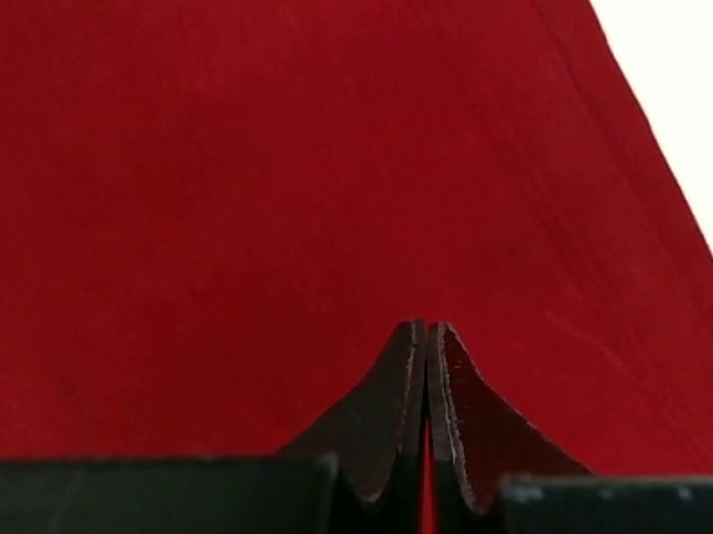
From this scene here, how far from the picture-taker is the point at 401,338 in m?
0.133

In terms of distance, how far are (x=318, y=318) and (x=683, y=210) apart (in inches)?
3.93

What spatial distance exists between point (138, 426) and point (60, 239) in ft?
0.170

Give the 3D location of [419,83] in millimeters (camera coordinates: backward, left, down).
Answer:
(-170, -15, -44)

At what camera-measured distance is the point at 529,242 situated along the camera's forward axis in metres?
0.181

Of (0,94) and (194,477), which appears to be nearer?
(194,477)

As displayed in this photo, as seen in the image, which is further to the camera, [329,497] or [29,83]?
[29,83]

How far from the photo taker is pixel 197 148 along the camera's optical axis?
17.5 centimetres

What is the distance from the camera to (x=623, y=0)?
165 mm

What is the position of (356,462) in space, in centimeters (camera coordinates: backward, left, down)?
(-7.8, 0.0, 2.1)

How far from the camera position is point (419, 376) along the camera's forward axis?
4.38 inches

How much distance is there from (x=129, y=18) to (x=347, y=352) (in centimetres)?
9.6

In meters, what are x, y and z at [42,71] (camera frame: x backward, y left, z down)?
(-0.172, 0.073, -0.046)

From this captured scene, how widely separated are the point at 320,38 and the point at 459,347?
83 millimetres

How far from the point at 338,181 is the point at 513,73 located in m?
0.050

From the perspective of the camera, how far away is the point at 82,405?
0.627 ft

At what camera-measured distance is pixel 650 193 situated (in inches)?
7.00

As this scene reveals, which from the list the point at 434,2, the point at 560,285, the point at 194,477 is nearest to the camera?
the point at 194,477

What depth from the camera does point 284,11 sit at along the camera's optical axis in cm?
16.5

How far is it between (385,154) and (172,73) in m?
0.053

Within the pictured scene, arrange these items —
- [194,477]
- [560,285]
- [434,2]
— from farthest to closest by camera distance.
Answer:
1. [560,285]
2. [434,2]
3. [194,477]

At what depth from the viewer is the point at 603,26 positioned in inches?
6.55
